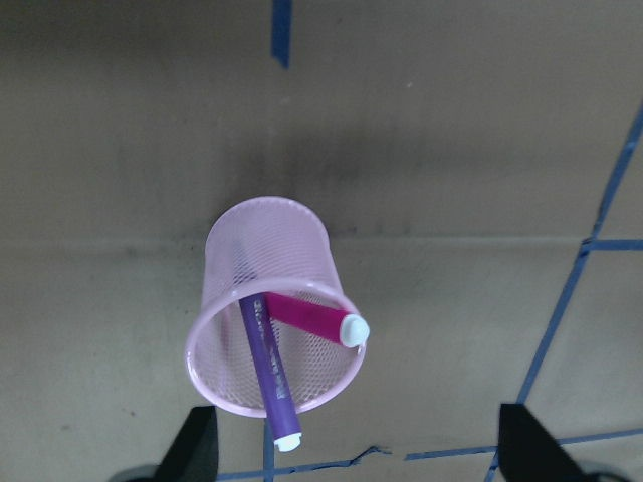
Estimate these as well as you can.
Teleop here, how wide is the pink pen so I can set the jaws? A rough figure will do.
Approx. 14 millimetres
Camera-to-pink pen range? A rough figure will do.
Approx. 216 millimetres
